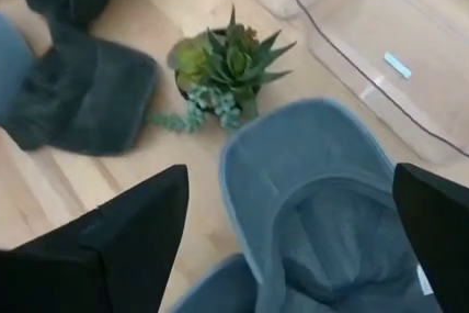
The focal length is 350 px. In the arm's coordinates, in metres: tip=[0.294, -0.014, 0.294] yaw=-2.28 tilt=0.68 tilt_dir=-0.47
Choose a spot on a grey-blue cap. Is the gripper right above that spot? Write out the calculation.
Grey-blue cap: at (324, 197)
Where the gripper would land: (312, 211)
Gap right in the image ≈ 0.014 m
Gap up in the image ≈ 0.015 m
Image right, in the arm's axes = (cos(yaw), sin(yaw)) = (cos(-2.28), sin(-2.28)) = (-0.651, -0.759)
Image up, in the arm's axes = (-sin(yaw), cos(yaw)) = (0.759, -0.651)
Move = gap right × image right + gap up × image up = 0.014 × (-0.651, -0.759) + 0.015 × (0.759, -0.651) = (0.002, -0.020) m
Target = tip + move = (0.294, -0.014) + (0.002, -0.020) = (0.296, -0.034) m
Distance to move = √(0.002² + (-0.020)²) = 0.02010 m
Lined up (within 0.02 m)? 0.02010 ≥ 0.02, so no
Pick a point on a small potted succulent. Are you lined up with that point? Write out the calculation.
Small potted succulent: at (224, 66)
Where the gripper would land: (312, 211)
Gap right in the image ≈ -0.080 m
Gap up in the image ≈ 0.138 m
Image right, in the arm's axes = (cos(yaw), sin(yaw)) = (cos(-2.28), sin(-2.28)) = (-0.651, -0.759)
Image up, in the arm's axes = (-sin(yaw), cos(yaw)) = (0.759, -0.651)
Move = gap right × image right + gap up × image up = -0.080 × (-0.651, -0.759) + 0.138 × (0.759, -0.651) = (0.157, -0.029) m
Target = tip + move = (0.294, -0.014) + (0.157, -0.029) = (0.451, -0.043) m
Distance to move = √(0.157² + (-0.029)²) = 0.160 m
Lined up (within 0.02 m)? 0.160 ≥ 0.02, so no
